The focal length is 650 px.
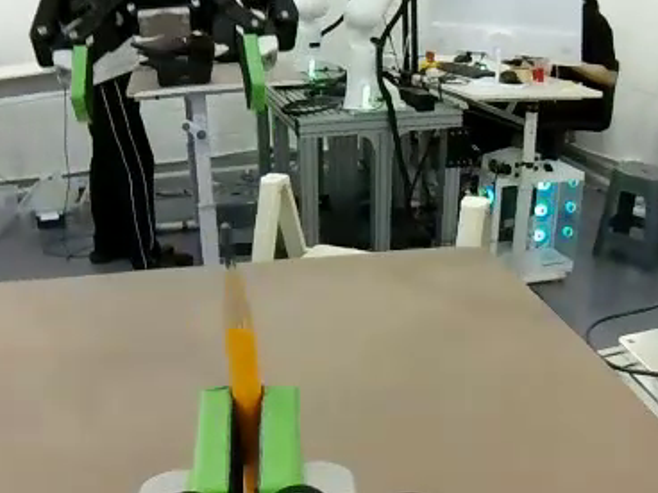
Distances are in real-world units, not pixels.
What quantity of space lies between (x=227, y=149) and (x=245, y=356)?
375.9cm

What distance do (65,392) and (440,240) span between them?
2.309 m

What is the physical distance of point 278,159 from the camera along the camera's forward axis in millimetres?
2837

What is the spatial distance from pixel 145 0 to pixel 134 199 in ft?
8.107

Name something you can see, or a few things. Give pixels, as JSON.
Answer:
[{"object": "pen", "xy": [240, 359]}]

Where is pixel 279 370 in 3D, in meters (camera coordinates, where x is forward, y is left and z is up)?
(0.522, 0.039, -0.101)

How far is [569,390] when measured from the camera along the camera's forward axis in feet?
1.623

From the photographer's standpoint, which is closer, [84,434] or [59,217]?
[84,434]

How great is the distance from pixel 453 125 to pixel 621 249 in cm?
127.8

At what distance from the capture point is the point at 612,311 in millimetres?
2523

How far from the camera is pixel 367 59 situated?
2242 mm

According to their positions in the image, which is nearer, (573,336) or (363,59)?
(573,336)

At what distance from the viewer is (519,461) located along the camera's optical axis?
420mm

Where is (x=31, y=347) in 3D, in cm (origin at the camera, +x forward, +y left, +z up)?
(54.3, 26.9, -9.3)

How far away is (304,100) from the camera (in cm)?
249.5

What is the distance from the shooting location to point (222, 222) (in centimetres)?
301.4

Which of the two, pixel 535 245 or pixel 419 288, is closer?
pixel 419 288

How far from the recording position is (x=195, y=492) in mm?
114
